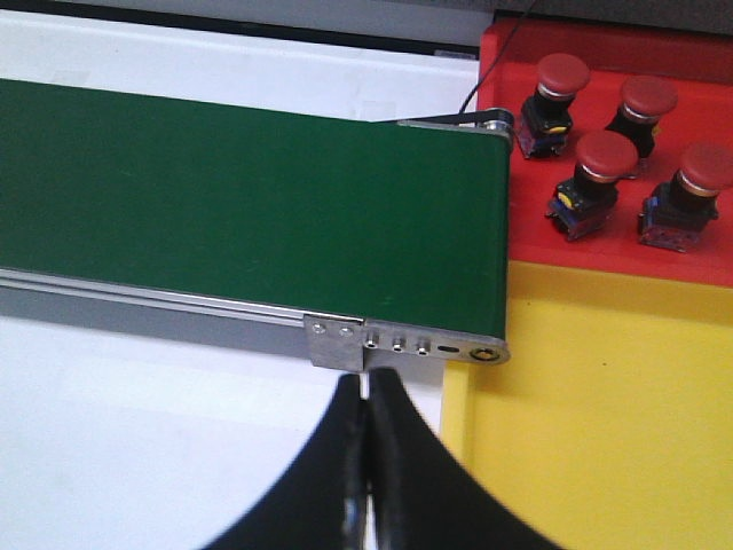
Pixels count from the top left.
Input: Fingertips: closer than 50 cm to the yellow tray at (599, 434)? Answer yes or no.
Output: yes
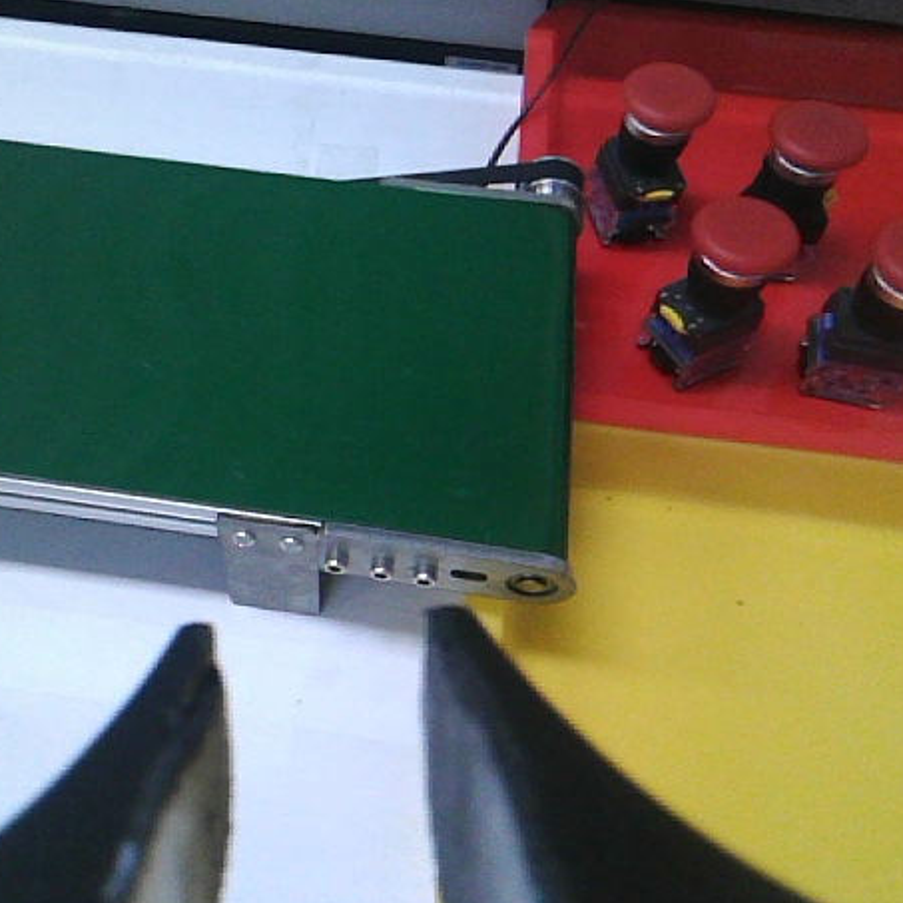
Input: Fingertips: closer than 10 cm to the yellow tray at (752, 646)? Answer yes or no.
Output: no
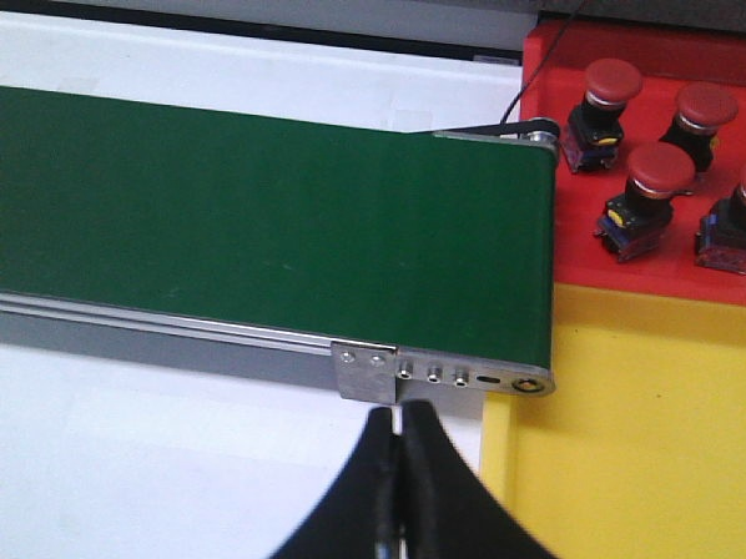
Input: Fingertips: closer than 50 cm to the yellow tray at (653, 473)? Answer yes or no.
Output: yes
